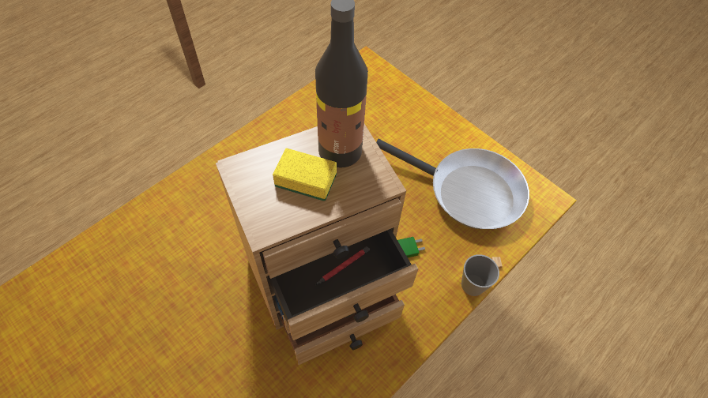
Assess if the pen at column 344, row 264 is at a larger distance from the camera than the sponge at column 305, row 174. Write 1 for yes and 0 for no. 1
In terms of depth, which comes first from the camera: the charger at column 410, row 246 or the bottle at column 341, row 91? The bottle
closer to camera: the point at column 135, row 367 or the point at column 631, row 296? The point at column 135, row 367
does the point at column 548, row 397 exceed 4 ft in distance from the camera
Write 1 for yes and 0 for no. 1
How much distance separates the camera from the point at column 32, row 148? Use feet. About 8.0 ft
Is it more than 20 ft from the camera to the point at column 428, row 81? Write 1 for yes and 0 for no. 0
